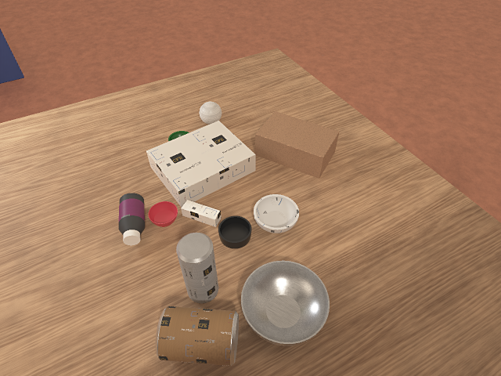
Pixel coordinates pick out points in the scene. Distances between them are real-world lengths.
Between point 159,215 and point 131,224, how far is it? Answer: Around 7.2 centimeters.
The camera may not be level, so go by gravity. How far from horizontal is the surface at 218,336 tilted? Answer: Around 20 deg.
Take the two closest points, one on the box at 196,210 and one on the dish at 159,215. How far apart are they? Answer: Around 0.7 centimeters.
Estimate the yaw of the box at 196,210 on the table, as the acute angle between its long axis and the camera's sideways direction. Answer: Around 23 deg.
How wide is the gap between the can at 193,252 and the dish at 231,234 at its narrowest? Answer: Around 6.6 centimeters.
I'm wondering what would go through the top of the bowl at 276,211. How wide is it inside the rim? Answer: Around 7.8 centimeters.
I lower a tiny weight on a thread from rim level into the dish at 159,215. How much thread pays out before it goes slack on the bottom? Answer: Around 1.8 centimeters.
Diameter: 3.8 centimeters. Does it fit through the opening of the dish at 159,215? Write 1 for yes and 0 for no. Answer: 1
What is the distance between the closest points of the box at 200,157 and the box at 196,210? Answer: Around 0.6 centimeters.
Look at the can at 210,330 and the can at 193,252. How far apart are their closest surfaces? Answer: Around 2.7 centimeters.
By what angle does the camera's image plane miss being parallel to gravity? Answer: Around 47 deg.
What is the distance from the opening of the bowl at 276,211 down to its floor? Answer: Around 2.8 centimeters.
